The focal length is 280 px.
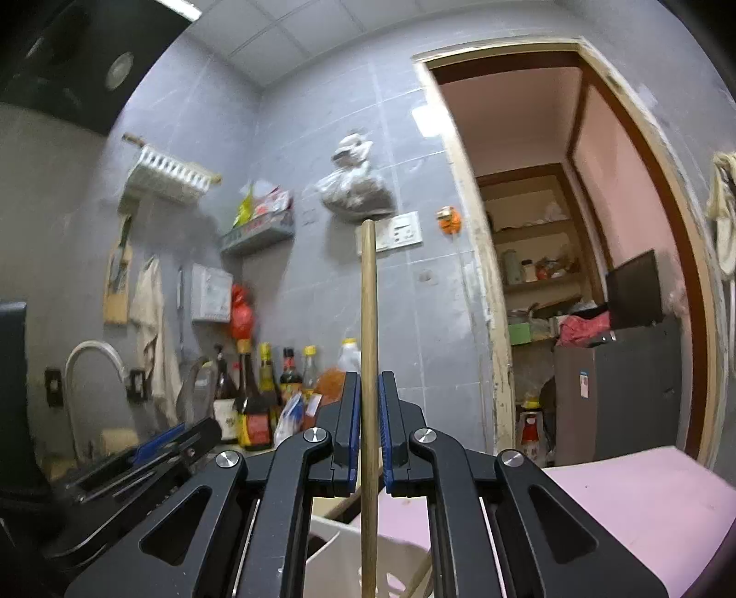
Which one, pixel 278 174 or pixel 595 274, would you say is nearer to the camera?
pixel 278 174

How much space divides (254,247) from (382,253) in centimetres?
44.0

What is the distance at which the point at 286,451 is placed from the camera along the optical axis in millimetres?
71

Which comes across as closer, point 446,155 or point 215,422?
point 215,422

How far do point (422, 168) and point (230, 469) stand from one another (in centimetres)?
78.3

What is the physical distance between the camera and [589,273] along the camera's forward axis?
1.41m

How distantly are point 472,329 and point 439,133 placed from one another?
55.4 cm

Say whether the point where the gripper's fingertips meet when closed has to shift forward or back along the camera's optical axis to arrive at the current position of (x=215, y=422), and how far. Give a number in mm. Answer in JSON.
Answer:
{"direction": "forward", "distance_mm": 23}

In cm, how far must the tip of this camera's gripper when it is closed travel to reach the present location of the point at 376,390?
1.7

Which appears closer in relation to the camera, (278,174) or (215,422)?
(215,422)

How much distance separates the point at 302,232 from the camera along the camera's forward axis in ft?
2.74

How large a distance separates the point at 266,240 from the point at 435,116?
655 mm

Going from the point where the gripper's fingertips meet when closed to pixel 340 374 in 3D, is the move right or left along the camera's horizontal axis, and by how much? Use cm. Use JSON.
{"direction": "left", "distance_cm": 5.7}

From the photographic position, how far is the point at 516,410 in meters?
1.54

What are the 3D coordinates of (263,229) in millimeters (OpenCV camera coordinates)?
(-294, -225, 760)

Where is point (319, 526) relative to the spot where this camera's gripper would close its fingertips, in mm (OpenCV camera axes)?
(-29, 96, 2)

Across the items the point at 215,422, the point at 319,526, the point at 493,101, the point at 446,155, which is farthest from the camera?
the point at 493,101

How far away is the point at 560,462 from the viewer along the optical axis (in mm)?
991

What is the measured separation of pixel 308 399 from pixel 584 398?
990mm

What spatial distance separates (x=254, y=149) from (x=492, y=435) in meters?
1.34

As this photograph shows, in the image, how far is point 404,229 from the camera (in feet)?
2.26

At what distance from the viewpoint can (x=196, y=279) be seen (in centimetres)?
71.6

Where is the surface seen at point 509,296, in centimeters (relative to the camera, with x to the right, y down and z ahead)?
(97.2, -7.5, 173.5)

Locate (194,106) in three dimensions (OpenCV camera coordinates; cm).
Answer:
(-65.5, -77.1, 72.7)

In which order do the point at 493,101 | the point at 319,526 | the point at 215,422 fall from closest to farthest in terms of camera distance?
1. the point at 319,526
2. the point at 215,422
3. the point at 493,101

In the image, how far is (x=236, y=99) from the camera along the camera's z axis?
93.6cm

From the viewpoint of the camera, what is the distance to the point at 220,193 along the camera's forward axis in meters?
0.86
